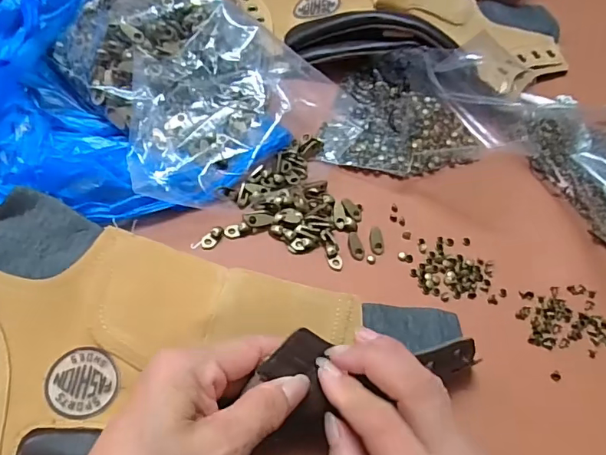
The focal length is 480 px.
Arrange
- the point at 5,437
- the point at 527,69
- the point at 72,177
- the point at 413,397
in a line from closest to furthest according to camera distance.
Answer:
1. the point at 413,397
2. the point at 5,437
3. the point at 72,177
4. the point at 527,69

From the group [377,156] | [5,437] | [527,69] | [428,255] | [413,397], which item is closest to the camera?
[413,397]

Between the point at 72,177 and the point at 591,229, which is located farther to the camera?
the point at 591,229

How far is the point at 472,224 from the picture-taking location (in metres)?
0.349

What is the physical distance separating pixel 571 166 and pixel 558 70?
0.106 meters

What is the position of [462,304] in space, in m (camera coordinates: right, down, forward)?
(0.104, 0.051, 0.314)

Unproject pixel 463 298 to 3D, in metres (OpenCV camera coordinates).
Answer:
(0.105, 0.047, 0.315)

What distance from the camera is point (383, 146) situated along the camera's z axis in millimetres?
371

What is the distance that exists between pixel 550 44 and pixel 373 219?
0.246m

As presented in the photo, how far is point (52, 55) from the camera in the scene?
36.1cm

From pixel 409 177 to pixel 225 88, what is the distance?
5.96 inches

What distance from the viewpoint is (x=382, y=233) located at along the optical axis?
1.095 ft

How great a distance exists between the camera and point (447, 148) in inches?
14.76

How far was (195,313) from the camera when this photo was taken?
0.257 m

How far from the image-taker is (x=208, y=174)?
1.076 ft

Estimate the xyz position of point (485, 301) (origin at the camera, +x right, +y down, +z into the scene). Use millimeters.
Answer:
(119, 49, 316)

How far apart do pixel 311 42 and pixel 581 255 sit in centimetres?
25.7

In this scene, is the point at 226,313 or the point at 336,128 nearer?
the point at 226,313

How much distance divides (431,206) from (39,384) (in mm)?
276

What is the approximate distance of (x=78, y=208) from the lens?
11.62 inches

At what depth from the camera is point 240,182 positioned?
333mm

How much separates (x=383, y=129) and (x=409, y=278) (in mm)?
124

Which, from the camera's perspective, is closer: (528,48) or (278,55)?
(278,55)
